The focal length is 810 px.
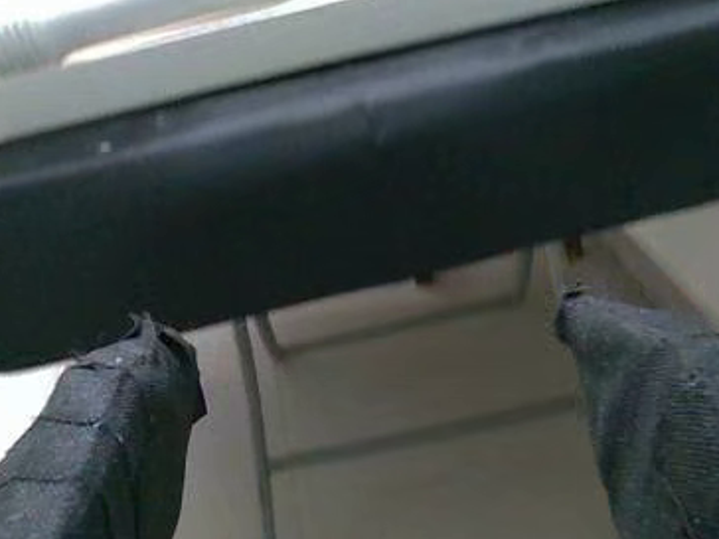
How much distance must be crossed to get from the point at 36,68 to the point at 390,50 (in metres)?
0.193

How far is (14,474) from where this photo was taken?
2.74 inches

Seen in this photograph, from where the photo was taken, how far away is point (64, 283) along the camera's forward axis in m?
0.411

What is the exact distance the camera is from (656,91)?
38.8 cm

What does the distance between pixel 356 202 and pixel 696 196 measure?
17.1 centimetres

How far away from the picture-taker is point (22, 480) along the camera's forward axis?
0.225 ft

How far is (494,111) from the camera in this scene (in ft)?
1.269

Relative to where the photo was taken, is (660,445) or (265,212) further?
(265,212)

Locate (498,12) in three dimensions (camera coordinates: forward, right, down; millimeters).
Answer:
(430, 74, -137)

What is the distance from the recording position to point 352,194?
397 millimetres

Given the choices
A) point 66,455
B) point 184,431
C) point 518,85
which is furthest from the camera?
point 518,85

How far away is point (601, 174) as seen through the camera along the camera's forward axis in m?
0.401

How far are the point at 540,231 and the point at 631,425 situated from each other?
0.330 m

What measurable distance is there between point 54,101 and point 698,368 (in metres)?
0.418

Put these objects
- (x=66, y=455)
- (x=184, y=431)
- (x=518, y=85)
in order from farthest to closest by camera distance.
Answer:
(x=518, y=85)
(x=184, y=431)
(x=66, y=455)

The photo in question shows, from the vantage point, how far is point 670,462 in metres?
0.080

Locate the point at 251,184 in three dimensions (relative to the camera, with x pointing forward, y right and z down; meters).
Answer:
(0.393, -0.053, -0.041)

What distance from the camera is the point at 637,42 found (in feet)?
1.264

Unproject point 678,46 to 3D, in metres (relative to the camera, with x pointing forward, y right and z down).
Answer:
(0.384, 0.151, -0.106)

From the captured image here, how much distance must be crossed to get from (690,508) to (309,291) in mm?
343

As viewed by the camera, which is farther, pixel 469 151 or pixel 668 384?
pixel 469 151

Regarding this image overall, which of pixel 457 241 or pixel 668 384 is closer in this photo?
pixel 668 384
